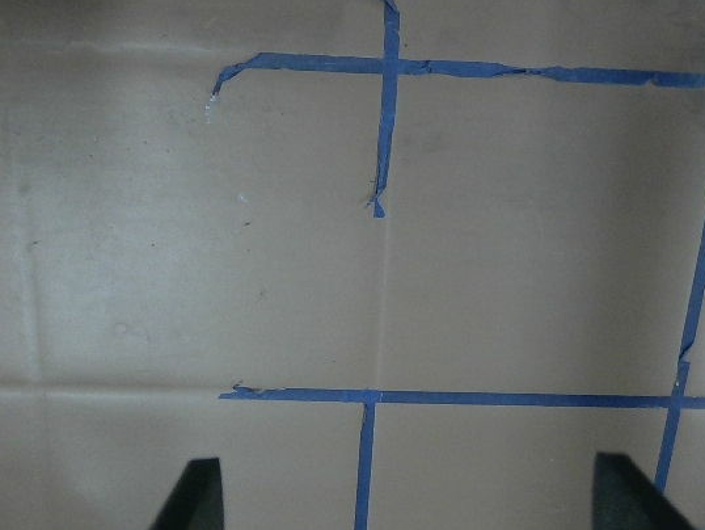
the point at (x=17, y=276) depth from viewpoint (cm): 42.7
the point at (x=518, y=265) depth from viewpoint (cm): 43.8
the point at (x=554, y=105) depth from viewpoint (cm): 40.7
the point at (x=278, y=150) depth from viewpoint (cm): 40.9
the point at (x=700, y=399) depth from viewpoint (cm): 47.5
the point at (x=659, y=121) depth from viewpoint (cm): 41.2
